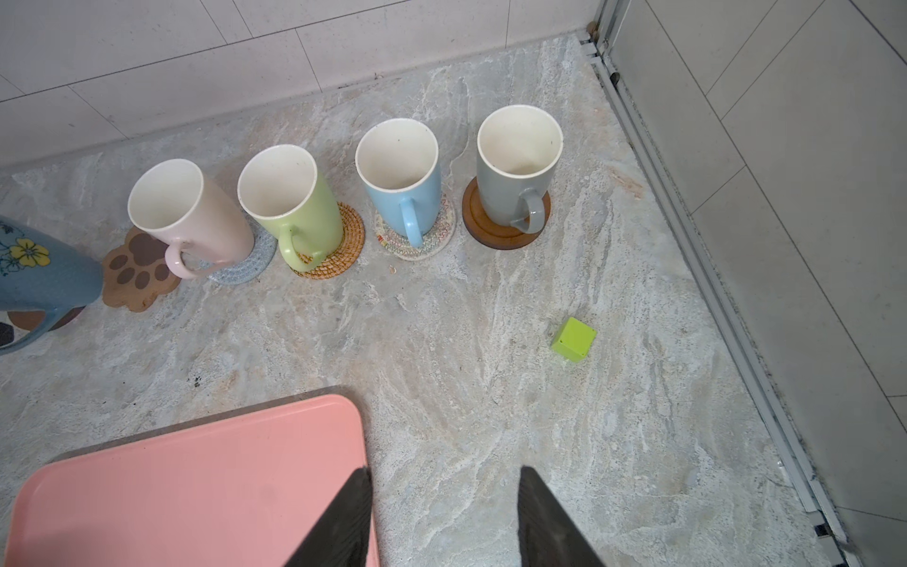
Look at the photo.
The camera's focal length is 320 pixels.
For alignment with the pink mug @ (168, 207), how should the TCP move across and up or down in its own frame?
left 311 mm / up 15 mm
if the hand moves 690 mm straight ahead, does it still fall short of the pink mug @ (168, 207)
no
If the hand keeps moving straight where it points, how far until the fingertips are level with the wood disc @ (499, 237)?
approx. 316 mm
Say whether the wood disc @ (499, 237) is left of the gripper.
no
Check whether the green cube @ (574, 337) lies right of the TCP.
yes
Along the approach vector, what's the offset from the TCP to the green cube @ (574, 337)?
approx. 214 mm
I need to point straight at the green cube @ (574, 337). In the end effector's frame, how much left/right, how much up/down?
right 136 mm / down 89 mm
